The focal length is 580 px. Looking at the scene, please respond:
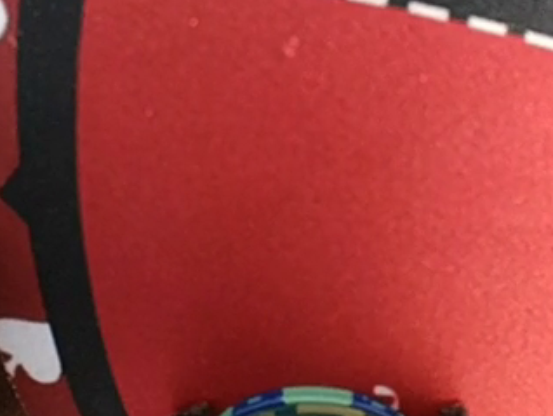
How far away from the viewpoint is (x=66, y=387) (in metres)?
0.10

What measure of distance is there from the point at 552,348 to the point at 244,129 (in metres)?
0.06

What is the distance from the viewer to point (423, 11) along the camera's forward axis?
0.07m

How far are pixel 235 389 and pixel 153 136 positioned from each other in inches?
1.72

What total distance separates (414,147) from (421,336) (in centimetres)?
3.0

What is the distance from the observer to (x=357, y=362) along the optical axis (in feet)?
0.29

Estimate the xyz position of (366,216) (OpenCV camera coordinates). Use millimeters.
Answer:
(12, 1, 78)

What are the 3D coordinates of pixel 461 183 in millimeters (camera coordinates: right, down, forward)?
(24, -3, 74)

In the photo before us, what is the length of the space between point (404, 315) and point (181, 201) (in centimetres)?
3.6

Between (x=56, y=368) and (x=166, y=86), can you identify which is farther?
(x=56, y=368)

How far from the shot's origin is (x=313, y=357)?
8.9 cm

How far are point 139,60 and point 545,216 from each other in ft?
0.19

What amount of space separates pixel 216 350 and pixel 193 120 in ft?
0.12

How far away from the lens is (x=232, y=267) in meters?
0.08

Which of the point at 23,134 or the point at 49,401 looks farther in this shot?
the point at 49,401

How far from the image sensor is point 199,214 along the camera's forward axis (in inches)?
3.16

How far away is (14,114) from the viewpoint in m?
0.08

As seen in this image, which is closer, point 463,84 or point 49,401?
point 463,84

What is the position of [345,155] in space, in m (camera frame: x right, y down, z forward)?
(0.009, -0.007, 0.074)

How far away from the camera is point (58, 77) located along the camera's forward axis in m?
0.07

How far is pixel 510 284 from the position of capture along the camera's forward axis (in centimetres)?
8.0
